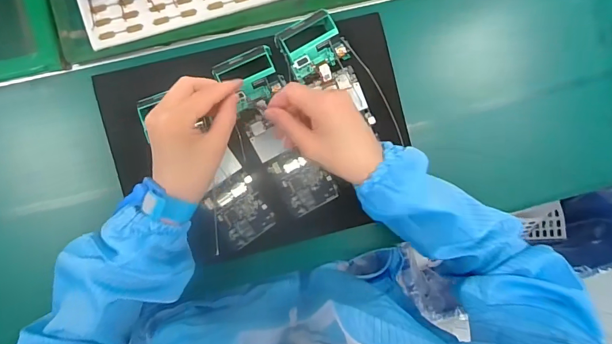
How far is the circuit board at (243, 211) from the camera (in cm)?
46.5
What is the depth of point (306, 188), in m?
0.469
